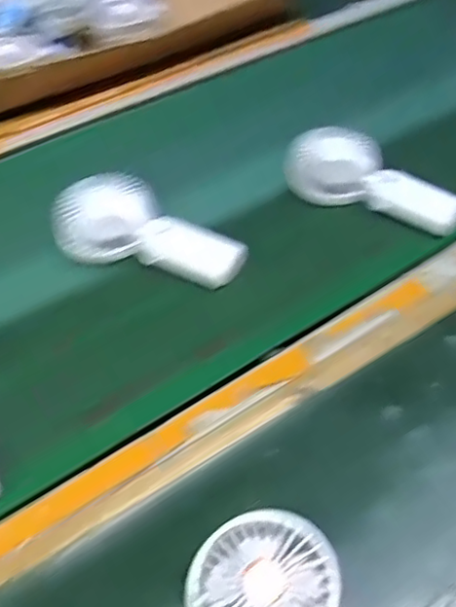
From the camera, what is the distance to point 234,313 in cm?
64.8

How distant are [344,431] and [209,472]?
0.350ft

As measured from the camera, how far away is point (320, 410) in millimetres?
482

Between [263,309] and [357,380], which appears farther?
[263,309]

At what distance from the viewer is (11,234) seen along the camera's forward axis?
3.018 ft

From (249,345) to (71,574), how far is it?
0.938ft

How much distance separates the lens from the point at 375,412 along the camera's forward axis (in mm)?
478

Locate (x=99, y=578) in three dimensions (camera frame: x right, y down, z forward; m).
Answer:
(-0.083, 0.180, 0.424)

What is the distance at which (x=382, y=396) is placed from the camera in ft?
1.592

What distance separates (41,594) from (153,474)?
10.3 cm

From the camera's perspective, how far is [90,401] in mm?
652

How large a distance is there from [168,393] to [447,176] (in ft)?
2.281

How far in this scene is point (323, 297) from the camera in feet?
1.989

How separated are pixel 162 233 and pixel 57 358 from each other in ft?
0.565

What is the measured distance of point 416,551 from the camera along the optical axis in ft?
1.399

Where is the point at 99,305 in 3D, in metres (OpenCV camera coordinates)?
(-0.131, 0.002, 0.656)

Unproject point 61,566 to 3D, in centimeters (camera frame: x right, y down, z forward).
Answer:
(-10.7, 17.2, 42.5)

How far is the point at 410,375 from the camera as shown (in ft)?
1.630

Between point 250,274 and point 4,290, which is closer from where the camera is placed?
point 250,274

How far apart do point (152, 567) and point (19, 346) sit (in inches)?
11.51

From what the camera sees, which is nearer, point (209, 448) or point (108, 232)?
point (209, 448)

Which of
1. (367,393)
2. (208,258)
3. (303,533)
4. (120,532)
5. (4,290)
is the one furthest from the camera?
(4,290)

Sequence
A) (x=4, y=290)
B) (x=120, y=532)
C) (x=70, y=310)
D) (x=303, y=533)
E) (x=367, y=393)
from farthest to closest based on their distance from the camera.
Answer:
(x=4, y=290) > (x=70, y=310) > (x=367, y=393) > (x=120, y=532) > (x=303, y=533)
